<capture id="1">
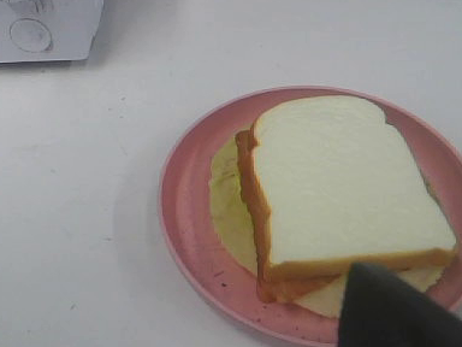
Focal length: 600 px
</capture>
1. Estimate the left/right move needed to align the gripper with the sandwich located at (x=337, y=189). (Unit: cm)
right by 11.6 centimeters
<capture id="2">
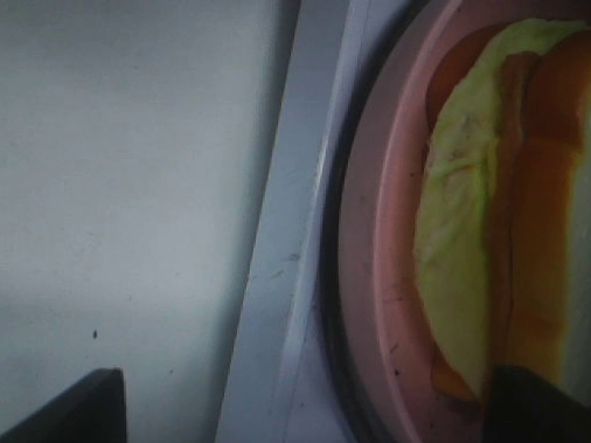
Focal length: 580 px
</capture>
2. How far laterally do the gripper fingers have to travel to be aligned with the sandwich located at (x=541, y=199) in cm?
right by 7.7 centimeters
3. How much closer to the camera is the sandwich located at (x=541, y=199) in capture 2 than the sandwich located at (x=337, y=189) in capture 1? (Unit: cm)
18.2 centimeters
